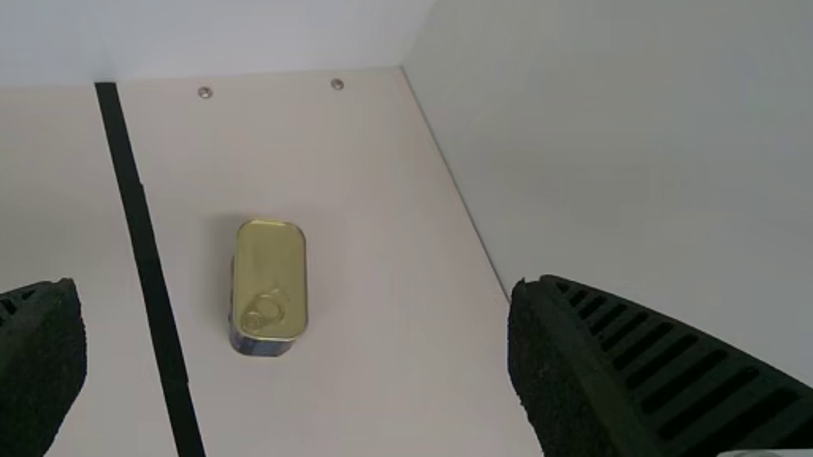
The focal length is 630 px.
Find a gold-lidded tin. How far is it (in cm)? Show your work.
Position in the image: (268, 318)
Edge pixels: (268, 219), (268, 356)
Size in pixels = 356 - 219 = 137 px
Real size ≈ 10.7 cm
Distance = focal length × real size / size in pixels = 630 × 10.7 / 137 = 49.2 cm
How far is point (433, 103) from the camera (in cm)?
65.8
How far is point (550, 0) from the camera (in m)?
0.495
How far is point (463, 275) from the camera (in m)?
0.589
